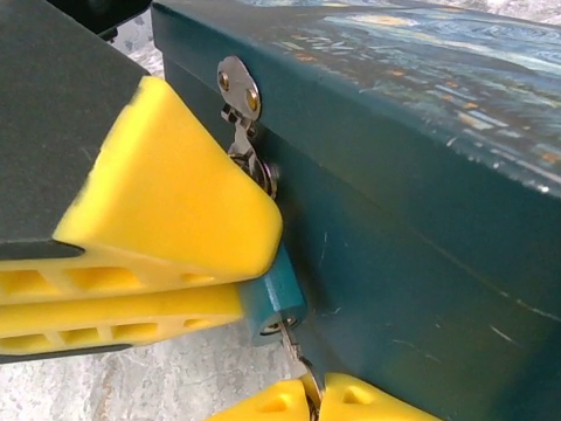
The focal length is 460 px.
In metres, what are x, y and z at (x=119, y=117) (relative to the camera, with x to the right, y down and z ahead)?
(-0.026, -0.015, 0.077)

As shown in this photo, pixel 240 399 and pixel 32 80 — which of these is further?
pixel 240 399

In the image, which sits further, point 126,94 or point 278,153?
point 278,153

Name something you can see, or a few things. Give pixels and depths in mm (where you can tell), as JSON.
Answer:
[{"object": "padlock", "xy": [278, 297], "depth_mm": 90}, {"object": "key", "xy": [297, 358]}]

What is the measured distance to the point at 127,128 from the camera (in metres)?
0.076

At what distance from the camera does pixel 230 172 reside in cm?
8.8

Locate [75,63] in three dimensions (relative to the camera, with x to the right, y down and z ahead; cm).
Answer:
(-3.5, -2.5, 8.1)

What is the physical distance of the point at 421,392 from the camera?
0.258ft

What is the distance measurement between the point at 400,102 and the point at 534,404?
4.7 centimetres

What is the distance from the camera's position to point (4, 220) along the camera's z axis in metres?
0.066

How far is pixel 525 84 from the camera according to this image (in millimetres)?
80

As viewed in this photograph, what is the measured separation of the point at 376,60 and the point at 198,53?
56mm

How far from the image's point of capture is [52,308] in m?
0.097

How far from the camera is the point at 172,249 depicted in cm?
7.6

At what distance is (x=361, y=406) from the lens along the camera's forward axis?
75mm

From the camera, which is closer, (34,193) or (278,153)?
(34,193)

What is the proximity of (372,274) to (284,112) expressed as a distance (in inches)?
1.42

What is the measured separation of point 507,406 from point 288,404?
36 millimetres
